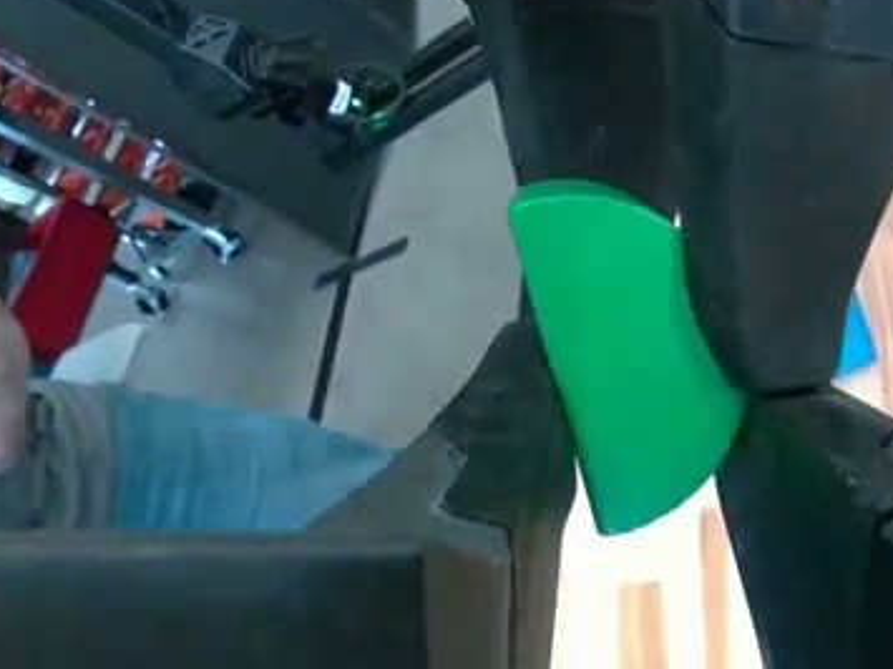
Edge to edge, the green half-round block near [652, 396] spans 1.6 cm.
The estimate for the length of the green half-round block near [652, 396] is 3.7 cm.
